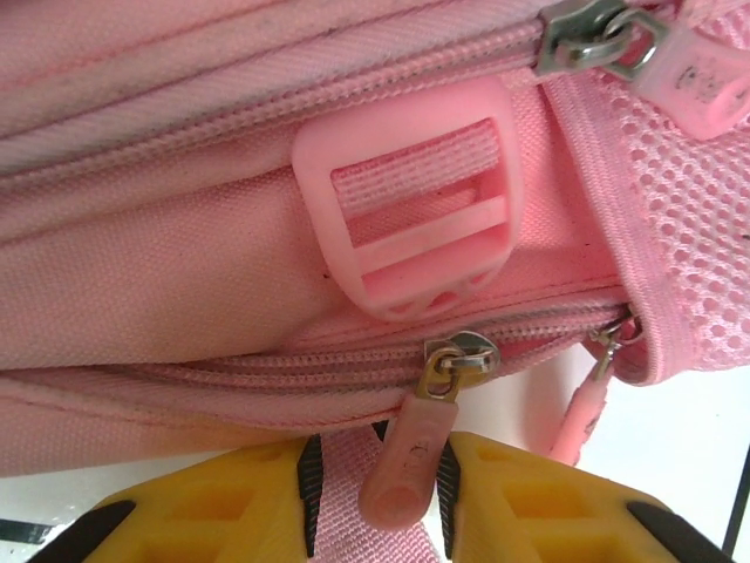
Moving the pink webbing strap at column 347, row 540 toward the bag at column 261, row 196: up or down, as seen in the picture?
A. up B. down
A. up
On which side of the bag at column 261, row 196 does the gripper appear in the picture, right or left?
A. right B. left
A. right
